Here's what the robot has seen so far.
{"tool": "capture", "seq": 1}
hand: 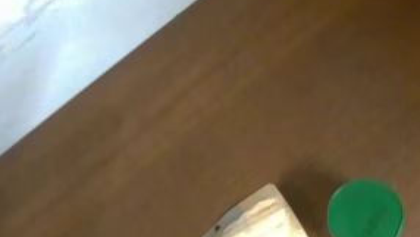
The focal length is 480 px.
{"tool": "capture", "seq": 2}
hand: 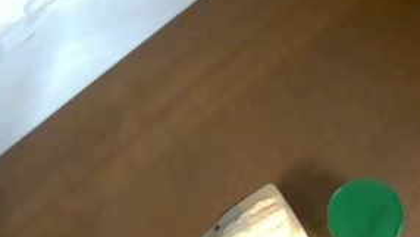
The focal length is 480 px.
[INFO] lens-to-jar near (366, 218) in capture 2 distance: 39 cm
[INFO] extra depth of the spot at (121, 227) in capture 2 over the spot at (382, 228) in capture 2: 18 cm
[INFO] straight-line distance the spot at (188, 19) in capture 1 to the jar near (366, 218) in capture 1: 37 cm
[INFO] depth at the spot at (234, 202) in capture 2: 53 cm
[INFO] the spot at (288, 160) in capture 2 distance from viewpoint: 53 cm
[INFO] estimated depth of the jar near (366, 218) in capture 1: 39 cm
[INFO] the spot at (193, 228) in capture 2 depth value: 53 cm
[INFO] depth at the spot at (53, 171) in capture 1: 63 cm
